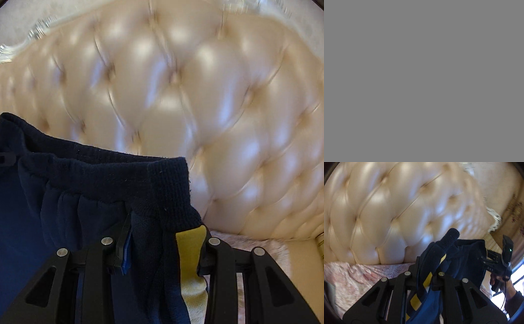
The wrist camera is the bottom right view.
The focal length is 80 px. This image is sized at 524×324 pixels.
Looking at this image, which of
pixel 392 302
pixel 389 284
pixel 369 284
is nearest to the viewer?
pixel 392 302

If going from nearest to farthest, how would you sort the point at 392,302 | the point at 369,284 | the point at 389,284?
the point at 392,302
the point at 389,284
the point at 369,284

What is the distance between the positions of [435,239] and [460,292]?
0.918 feet

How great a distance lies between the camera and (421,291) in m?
0.076

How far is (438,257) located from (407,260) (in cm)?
28.4

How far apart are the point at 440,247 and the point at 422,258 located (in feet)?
0.084

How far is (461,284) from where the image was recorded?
6.6 cm

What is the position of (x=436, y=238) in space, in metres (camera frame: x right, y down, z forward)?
(0.052, -0.018, 0.332)

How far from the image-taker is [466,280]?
2.70 inches

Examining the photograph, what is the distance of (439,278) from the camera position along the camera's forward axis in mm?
76

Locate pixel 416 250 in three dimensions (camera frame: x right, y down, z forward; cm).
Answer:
(-3.4, 3.4, 32.7)

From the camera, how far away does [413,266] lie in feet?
0.308

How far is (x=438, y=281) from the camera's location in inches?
2.93

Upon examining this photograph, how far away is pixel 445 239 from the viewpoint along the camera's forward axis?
0.096 metres

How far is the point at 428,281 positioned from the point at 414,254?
26.4 centimetres

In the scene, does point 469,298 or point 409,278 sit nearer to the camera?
point 469,298

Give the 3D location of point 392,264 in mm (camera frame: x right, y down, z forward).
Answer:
(-149, 101, 328)

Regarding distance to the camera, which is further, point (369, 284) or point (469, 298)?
point (369, 284)

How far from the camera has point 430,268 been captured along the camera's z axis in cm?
8.2

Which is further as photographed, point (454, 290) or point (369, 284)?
point (369, 284)

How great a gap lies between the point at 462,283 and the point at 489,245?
3.350 feet

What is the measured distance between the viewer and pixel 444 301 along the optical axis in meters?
0.048
